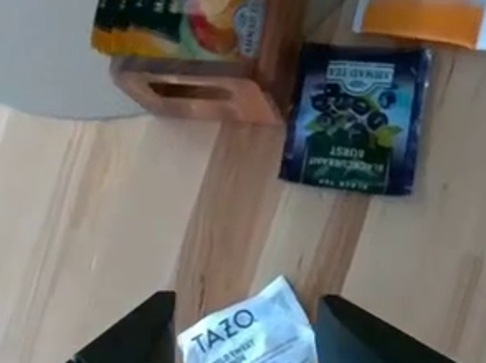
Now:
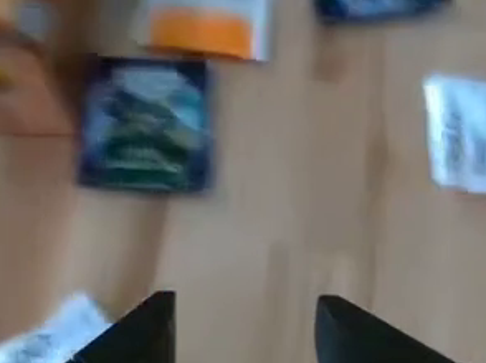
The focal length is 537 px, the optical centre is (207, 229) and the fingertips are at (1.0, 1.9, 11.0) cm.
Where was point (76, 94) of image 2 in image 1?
[290, 86]
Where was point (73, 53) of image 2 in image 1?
[290, 44]
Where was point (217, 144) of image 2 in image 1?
[424, 142]
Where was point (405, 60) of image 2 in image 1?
out of view
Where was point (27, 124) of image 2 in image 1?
[242, 118]
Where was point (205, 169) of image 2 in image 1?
[411, 168]
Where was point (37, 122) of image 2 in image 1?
[251, 117]
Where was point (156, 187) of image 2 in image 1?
[355, 186]
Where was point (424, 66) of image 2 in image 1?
out of view
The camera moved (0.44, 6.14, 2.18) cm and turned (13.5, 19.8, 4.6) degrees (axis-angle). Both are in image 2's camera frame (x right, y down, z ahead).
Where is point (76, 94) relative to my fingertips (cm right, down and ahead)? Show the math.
Match in image 1: (290, 86)
Lens distortion: small
With the camera's turn undone = (290, 86) rotated by (-13.5, -19.8, -4.6) degrees = (96, 218)
Disparity in y = 218 - 94 = 124 px
Pixels from centre = 218 - 229 = -11 px
Depth = (focal length * move down - pixels from centre * move ahead) / disparity = (537 * 6.14 - (-11) * 2.18) / 124 = (3297.18 - (-23.98)) / 124 = 3321.16 / 124 = 26.8 cm
Right of the camera = (x - centre x) * depth / focal length = (76 - 207) * 26.8 / 537 = -6.5 cm
Down from the camera = (y - centre y) * depth / focal length = (94 - 229) * 26.8 / 537 = -6.7 cm
Offset = (right, down, depth) - fingertips = (-6.5, -6.7, 26.8) - (1.0, 1.9, 11.0) = (-7.5, -8.6, 15.8) cm
Between the fingers? no
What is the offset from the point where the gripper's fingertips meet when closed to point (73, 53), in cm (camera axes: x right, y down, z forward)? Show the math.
Match in image 1: (290, 44)
Lens distortion: small
With the camera's turn undone = (290, 44) rotated by (-13.5, -19.8, -4.6) degrees = (93, 179)
Disparity in y = 179 - 53 = 126 px
Pixels from centre = 179 - 229 = -50 px
Depth = (focal length * move down - pixels from centre * move ahead) / disparity = (537 * 6.14 - (-50) * 2.18) / 126 = (3297.18 - (-109)) / 126 = 3406.18 / 126 = 27.0 cm
Right of the camera = (x - centre x) * depth / focal length = (73 - 207) * 27.0 / 537 = -6.7 cm
Down from the camera = (y - centre y) * depth / focal length = (53 - 229) * 27.0 / 537 = -8.8 cm
Offset = (right, down, depth) - fingertips = (-6.7, -8.8, 27.0) - (1.0, 1.9, 11.0) = (-7.7, -10.7, 16.0) cm
Between the fingers? no
